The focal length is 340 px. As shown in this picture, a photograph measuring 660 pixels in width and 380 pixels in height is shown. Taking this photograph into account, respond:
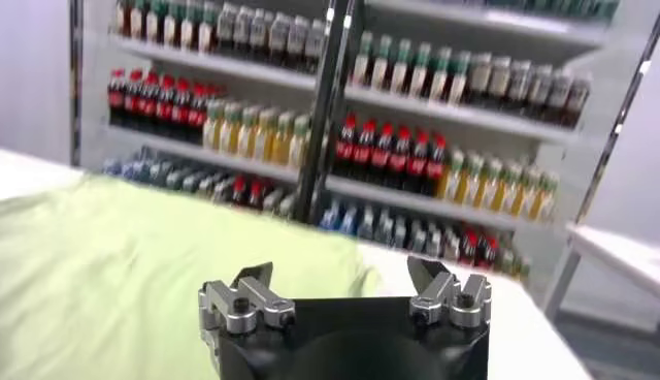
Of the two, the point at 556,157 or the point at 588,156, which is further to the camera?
the point at 556,157

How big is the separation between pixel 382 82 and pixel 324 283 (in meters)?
0.90

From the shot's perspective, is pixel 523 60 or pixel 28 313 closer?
pixel 28 313

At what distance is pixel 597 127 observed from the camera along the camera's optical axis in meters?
1.17

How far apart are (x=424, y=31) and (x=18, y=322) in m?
1.25

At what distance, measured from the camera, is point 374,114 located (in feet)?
3.94

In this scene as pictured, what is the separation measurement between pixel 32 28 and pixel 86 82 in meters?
1.17

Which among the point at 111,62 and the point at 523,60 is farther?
the point at 111,62

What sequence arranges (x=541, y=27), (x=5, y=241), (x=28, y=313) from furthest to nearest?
(x=541, y=27) > (x=5, y=241) > (x=28, y=313)

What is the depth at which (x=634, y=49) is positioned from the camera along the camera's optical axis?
1.08 meters

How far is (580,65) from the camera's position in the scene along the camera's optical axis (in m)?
1.25

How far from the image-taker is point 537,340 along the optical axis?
0.33m

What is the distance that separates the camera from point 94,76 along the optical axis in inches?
54.46

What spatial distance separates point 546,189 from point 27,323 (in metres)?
1.19

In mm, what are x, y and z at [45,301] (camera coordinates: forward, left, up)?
(277, 235, -87)

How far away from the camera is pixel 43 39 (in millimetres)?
2046

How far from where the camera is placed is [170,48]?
1.16 m

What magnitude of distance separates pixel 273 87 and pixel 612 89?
116.0cm

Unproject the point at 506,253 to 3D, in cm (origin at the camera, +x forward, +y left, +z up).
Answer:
(108.6, -55.3, -18.9)

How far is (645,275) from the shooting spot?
0.70 m

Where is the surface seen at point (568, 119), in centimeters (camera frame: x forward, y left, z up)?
(114.7, -79.5, 25.3)

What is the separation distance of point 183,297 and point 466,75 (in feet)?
3.65

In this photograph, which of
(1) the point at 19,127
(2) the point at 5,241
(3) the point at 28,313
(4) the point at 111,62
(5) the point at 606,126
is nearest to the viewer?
(3) the point at 28,313
